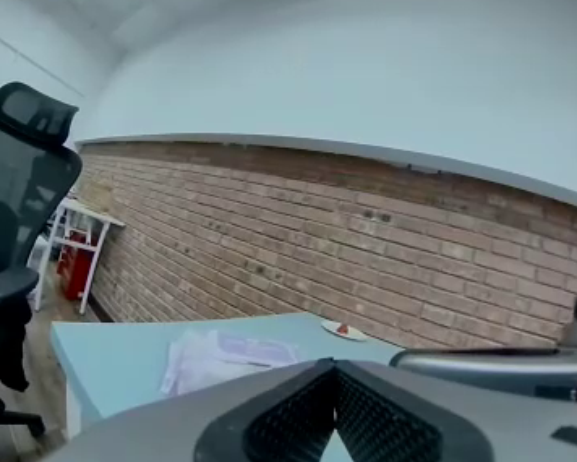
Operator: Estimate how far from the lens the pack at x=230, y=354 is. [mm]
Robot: 246mm
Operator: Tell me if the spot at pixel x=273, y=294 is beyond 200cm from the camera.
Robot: no
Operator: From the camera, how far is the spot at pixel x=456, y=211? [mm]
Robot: 767mm
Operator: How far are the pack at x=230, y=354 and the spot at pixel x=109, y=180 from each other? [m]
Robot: 2.672m
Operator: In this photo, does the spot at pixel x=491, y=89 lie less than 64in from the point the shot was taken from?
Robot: yes
